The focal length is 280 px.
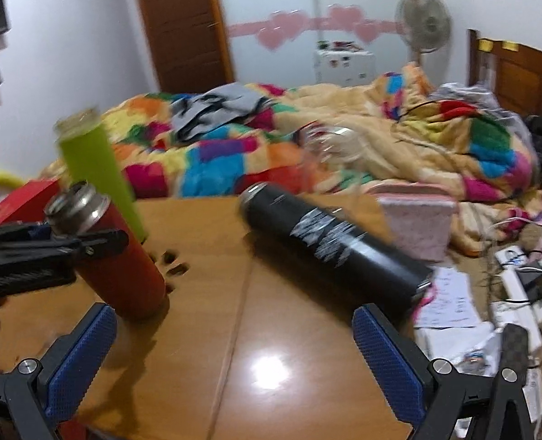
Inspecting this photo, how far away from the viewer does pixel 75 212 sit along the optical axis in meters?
0.160

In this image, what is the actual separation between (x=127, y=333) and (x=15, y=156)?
154.6 cm

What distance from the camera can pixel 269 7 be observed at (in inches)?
65.89

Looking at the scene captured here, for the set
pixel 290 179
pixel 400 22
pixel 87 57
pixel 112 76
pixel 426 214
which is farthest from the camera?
pixel 112 76

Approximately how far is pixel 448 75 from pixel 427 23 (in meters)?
0.410

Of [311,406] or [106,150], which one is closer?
[311,406]

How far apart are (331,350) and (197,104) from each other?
0.835 m

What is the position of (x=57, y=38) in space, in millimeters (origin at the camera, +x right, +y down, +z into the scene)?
(-1395, -1292, 1201)

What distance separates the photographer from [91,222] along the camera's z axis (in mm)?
168

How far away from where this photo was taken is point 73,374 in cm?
6.4

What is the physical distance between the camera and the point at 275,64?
6.442 feet

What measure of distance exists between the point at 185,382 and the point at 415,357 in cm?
18.2

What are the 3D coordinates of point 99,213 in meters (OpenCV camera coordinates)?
(-0.121, -0.005, 0.173)

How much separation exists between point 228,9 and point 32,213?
202.1 centimetres

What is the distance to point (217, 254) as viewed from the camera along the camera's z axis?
31.0 centimetres

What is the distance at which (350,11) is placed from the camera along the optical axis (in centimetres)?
162.3

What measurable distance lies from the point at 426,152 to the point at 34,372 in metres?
0.784

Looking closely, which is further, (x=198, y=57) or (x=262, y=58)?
(x=198, y=57)

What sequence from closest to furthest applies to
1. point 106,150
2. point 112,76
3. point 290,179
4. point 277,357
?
point 277,357 → point 106,150 → point 290,179 → point 112,76

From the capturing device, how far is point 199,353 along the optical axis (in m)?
0.211

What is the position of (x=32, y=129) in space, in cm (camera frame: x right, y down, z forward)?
(-136.4, -55.5, 114.0)

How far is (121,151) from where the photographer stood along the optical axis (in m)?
0.633

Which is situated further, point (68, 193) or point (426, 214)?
point (426, 214)
